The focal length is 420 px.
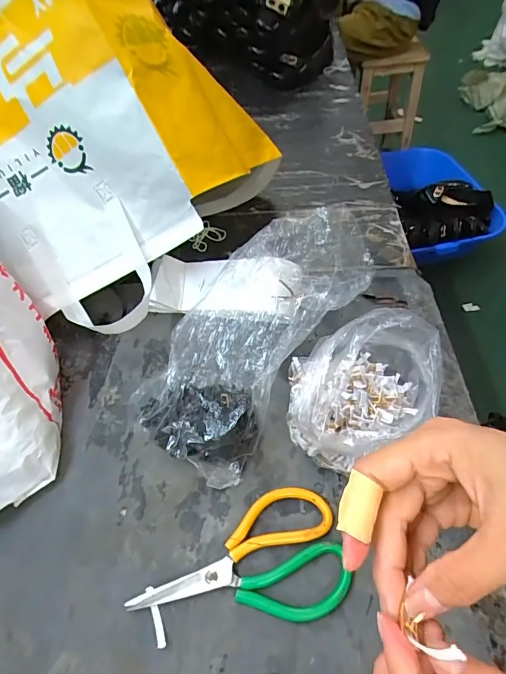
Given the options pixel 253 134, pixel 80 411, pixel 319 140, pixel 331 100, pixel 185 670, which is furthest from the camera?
pixel 331 100

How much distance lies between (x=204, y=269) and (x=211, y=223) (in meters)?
0.117

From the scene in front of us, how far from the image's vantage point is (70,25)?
456 mm

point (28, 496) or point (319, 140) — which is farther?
point (319, 140)

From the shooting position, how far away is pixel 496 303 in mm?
1497

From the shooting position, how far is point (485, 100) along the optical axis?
199.7 centimetres

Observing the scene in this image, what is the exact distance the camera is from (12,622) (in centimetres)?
37.7

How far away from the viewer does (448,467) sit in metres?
0.193

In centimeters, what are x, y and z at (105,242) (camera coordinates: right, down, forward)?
(-18.4, -11.7, 51.9)

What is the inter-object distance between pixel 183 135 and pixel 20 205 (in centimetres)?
22.1

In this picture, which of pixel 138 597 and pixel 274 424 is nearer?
pixel 138 597

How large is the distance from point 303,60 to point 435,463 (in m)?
1.060

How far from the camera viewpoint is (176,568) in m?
0.388

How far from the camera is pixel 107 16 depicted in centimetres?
45.6

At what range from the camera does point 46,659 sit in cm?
35.7

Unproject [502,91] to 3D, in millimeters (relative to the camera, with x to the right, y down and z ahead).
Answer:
(1197, -1178, 2001)

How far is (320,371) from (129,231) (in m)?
0.293

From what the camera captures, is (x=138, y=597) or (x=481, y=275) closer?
(x=138, y=597)

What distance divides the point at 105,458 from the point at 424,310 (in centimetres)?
41.8

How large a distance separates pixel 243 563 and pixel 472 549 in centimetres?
26.1

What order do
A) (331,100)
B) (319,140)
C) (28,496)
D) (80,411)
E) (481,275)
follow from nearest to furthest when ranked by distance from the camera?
(28,496) < (80,411) < (319,140) < (331,100) < (481,275)

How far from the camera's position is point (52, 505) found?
0.430 meters

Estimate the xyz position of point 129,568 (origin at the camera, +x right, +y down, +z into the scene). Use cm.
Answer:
(-11.5, 21.7, 39.0)
